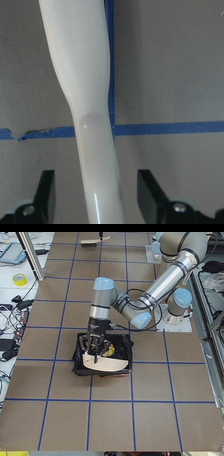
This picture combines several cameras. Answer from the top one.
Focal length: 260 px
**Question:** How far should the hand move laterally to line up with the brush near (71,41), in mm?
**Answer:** Estimate: 15 mm to the left.

